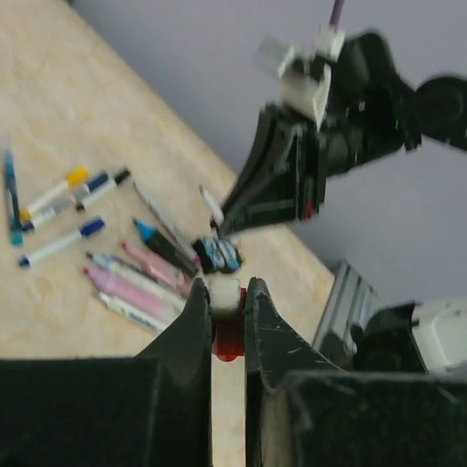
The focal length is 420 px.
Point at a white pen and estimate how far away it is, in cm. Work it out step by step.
Location: (185, 243)
Edge pixels: (136, 183), (197, 261)
Apparent size = sqrt((197 - 136)**2 + (261 - 183)**2) = 99 px
True size ~ 13.0 cm
Depth = focal length * true size / apparent size = 420 * 13.0 / 99 = 55.2 cm
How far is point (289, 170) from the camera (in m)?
0.378
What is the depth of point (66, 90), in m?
0.577
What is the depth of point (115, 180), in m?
0.513
